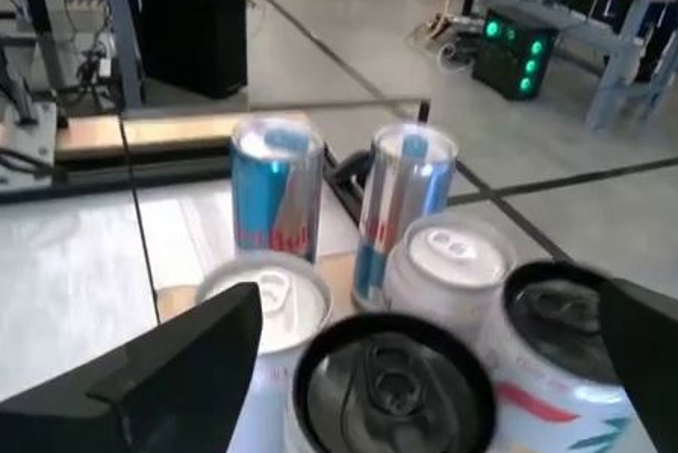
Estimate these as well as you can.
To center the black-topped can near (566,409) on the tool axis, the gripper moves four centimetres to the right and five centimetres down.
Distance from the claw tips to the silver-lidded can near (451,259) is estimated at twelve centimetres.
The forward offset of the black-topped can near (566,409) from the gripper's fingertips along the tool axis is two centimetres.
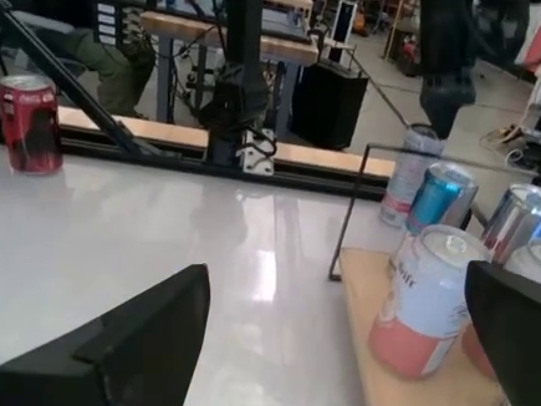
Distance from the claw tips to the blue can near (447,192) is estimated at thirty centimetres.
